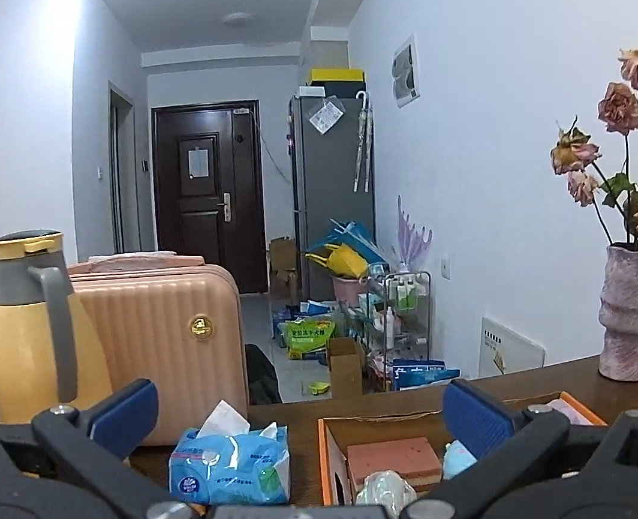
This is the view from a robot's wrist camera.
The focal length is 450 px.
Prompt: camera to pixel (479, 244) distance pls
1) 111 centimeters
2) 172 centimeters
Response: 2)

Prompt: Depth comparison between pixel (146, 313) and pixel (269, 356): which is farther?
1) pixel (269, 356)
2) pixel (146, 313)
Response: 1)

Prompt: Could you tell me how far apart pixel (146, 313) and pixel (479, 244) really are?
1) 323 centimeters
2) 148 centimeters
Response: 2)

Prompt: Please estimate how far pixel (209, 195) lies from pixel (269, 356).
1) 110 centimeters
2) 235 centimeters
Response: 2)

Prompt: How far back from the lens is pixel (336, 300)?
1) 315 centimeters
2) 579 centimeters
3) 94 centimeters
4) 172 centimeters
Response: 1)

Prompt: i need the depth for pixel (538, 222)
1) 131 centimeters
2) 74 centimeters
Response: 1)

